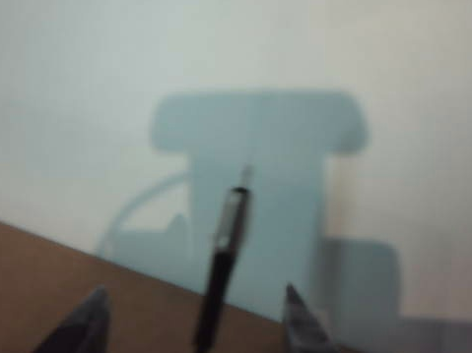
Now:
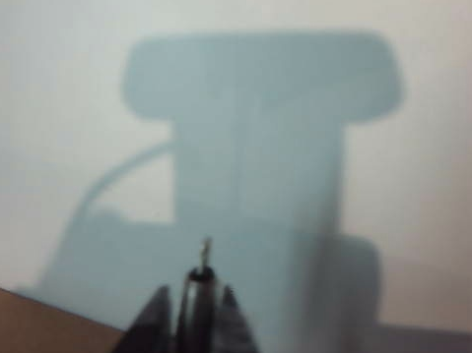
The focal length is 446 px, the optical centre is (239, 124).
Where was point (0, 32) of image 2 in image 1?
[76, 18]
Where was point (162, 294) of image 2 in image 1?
on the gripper
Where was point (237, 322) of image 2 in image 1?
on the gripper
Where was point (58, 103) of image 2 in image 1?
[118, 78]
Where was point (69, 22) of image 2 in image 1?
[135, 12]
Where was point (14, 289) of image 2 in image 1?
[59, 240]
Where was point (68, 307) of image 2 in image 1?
[106, 256]
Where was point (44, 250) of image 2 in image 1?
[91, 204]
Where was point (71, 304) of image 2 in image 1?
[109, 253]
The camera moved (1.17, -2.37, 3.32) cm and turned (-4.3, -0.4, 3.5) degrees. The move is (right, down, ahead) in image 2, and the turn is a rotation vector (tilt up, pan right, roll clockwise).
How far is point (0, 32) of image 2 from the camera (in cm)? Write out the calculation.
Same point in image 1: (76, 18)
Lens distortion: small
Corrected for the turn = (76, 18) rotated by (4.3, 0.4, -3.5) degrees = (69, -7)
Shift in x = 69 - 0 = 69 px
Pixels from centre = 69 - 239 = -170 px
Depth = (focal length * move right - pixels from centre * move ahead) / shift = (446 * 1.17 - (-170) * 3.32) / 69 = (521.82 - (-564.4)) / 69 = 1086.22 / 69 = 15.7 cm
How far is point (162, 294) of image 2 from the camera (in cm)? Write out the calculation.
Same point in image 1: it moves with the camera, so can't triangulate
Estimated depth: about 9.1 cm
